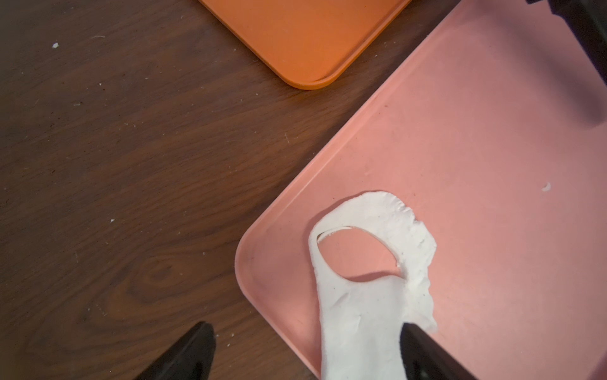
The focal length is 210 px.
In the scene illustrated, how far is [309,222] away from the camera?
17.9 cm

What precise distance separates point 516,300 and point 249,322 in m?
0.212

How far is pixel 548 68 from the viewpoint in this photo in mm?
196

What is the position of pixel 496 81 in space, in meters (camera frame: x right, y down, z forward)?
(0.177, -0.097, 0.195)

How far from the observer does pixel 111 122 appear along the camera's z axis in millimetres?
196

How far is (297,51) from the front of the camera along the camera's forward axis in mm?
198

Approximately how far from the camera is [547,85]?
0.194 m

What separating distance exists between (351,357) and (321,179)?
129mm

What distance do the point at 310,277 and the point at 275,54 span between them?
0.623ft

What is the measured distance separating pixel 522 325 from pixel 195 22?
377 mm

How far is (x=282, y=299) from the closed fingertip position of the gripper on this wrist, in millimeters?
83

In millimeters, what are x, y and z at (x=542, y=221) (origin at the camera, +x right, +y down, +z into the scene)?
(197, 21, 175)

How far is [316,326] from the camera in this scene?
168 millimetres

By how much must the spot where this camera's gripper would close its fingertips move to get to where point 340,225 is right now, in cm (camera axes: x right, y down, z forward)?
(3.0, -2.6, 8.1)

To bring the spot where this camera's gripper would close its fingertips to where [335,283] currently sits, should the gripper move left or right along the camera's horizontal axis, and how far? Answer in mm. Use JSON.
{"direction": "right", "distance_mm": 25}

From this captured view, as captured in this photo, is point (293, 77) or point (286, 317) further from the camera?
point (293, 77)

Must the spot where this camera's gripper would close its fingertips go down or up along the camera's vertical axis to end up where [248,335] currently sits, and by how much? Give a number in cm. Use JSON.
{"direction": "down", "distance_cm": 5.4}

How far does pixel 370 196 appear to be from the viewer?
0.179 meters

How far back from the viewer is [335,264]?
0.176m

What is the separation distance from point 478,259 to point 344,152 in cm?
13.6

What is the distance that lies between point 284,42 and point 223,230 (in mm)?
171

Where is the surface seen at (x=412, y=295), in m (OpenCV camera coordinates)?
(0.084, 0.074, 0.166)

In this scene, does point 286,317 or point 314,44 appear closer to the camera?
point 286,317

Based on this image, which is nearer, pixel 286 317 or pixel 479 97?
pixel 286 317

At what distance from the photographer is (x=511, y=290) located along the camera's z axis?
0.169 m
